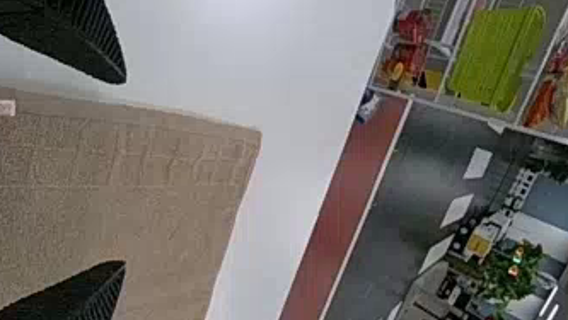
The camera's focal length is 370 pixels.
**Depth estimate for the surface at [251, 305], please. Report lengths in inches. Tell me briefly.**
The camera is separated from the surface at [251, 305] by 23.0 inches.

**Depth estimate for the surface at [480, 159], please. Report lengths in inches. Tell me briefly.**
The camera is separated from the surface at [480, 159] by 262.5 inches.

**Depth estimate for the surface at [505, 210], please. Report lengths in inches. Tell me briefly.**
The camera is separated from the surface at [505, 210] by 455.4 inches.

